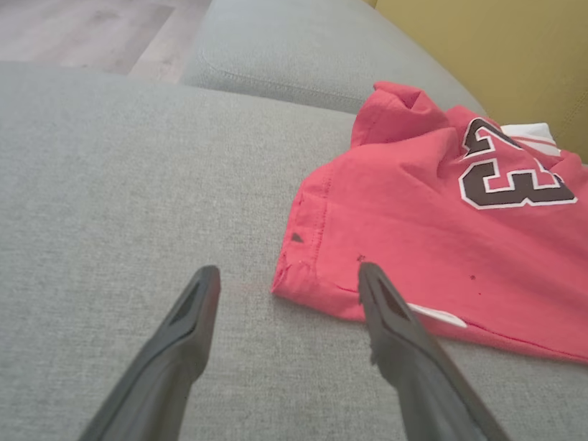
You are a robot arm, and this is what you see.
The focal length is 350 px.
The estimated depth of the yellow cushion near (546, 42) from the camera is 61.9 centimetres.
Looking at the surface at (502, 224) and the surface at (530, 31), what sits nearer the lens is the surface at (502, 224).
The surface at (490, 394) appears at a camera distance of 16.0 centimetres.
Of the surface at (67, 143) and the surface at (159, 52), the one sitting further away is the surface at (159, 52).
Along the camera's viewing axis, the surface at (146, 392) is 6.1 centimetres out.
